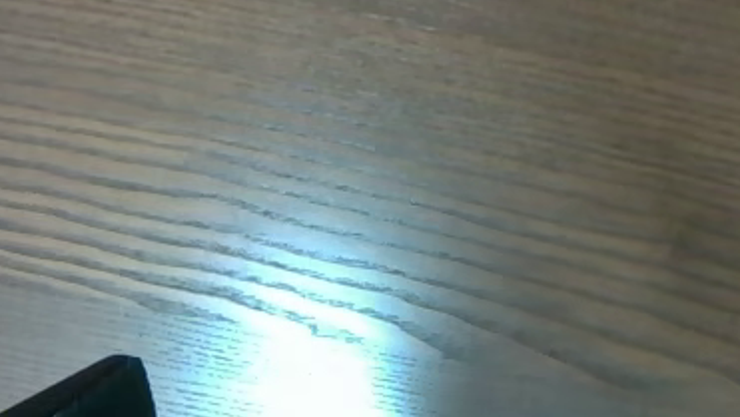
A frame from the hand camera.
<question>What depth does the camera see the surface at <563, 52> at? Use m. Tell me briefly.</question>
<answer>The surface at <563, 52> sits about 0.264 m away.</answer>
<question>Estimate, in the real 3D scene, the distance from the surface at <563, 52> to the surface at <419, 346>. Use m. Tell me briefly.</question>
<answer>Close to 0.146 m.</answer>
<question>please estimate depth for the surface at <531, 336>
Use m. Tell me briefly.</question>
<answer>Around 0.294 m.</answer>
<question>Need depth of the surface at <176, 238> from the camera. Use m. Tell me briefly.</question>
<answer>That's 0.300 m.</answer>
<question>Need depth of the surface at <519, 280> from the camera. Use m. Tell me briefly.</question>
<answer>Approximately 0.288 m.</answer>
